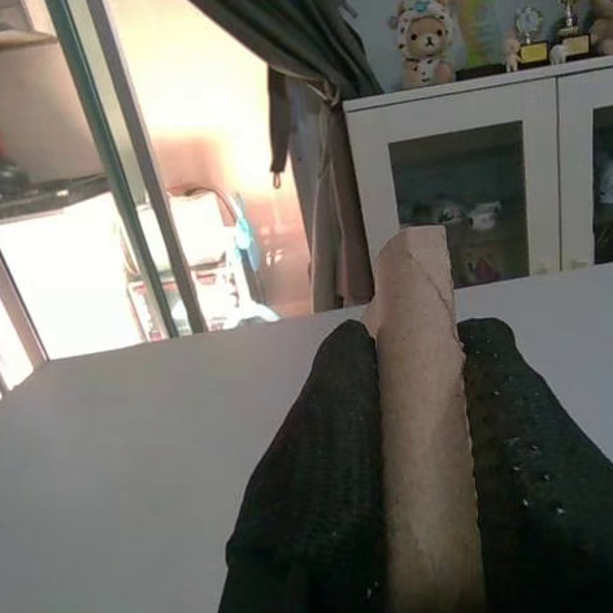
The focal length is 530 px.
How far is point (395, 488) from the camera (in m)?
0.068
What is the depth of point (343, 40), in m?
1.006
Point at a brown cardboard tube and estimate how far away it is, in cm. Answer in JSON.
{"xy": [418, 427], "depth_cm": 7.3}
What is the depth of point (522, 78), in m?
0.834
